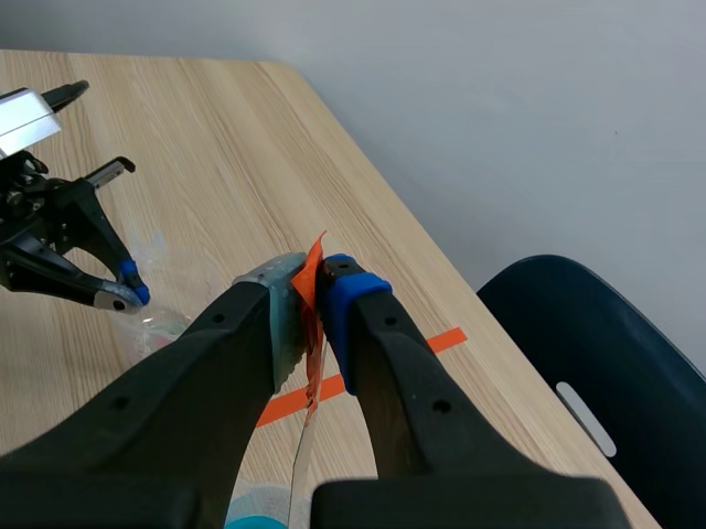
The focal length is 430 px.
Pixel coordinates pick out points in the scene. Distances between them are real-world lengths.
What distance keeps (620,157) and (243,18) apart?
83.8 centimetres

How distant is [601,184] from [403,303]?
28.11 inches

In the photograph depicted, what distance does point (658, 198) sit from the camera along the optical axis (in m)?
1.01

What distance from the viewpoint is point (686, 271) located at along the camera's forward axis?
117.2cm

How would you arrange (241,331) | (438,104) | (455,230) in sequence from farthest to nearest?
(455,230) → (438,104) → (241,331)

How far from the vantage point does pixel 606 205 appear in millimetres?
1039

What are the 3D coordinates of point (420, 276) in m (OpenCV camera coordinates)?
(0.084, 0.019, 0.593)

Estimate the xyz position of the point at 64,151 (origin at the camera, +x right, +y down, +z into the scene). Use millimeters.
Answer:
(-374, -141, 541)

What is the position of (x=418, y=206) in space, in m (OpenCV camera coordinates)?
(0.150, -0.140, 1.096)

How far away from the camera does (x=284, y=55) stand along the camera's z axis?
0.86 metres

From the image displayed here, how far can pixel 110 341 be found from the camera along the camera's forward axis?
1.327ft

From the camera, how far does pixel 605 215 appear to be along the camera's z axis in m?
1.06

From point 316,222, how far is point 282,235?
0.185 feet

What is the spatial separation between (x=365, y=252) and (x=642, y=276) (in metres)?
0.99

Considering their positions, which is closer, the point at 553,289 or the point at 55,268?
the point at 55,268

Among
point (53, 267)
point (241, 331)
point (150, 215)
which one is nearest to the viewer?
point (241, 331)

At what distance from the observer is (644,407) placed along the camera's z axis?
533mm

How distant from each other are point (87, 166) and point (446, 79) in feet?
2.15

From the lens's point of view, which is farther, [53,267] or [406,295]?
[406,295]

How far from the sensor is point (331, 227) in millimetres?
601

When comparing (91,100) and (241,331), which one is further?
(91,100)

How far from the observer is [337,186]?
0.66 meters

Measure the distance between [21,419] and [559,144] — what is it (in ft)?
3.28
